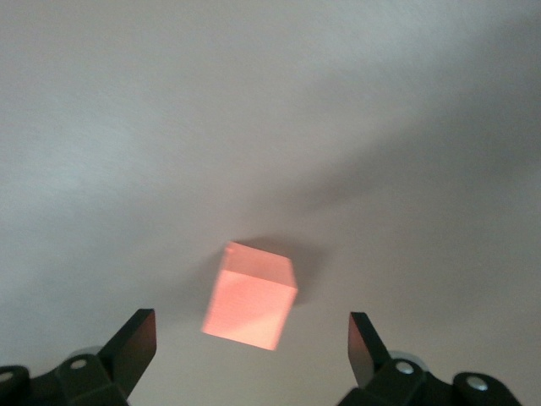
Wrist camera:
Input: Depth to pixel x=385, y=177, please. Answer in m. No need to be exact.
Output: 0.30 metres.
Input: Is the orange block near x=251, y=296 out past 0.5 metres from the camera? True or false?
Output: false
Input: Is pixel x=24, y=137 farther from the camera than pixel x=70, y=302? True or false?
Output: false
Input: Seen from the camera, which is farther off, pixel x=475, y=330 or pixel x=396, y=56?
Output: The more distant is pixel x=475, y=330.
Input: Please verify whether the lens is less than 0.5 metres from pixel x=377, y=68. True or false?
Output: true
Input: I need to know if pixel x=181, y=367 is closer than 0.22 metres to the camera. True or false?
Output: false
Input: If you stretched a string from the orange block near x=251, y=296 straight to pixel x=377, y=68, how long would it be? Answer in m. No need to be exact.
Output: Estimated: 0.21 metres.
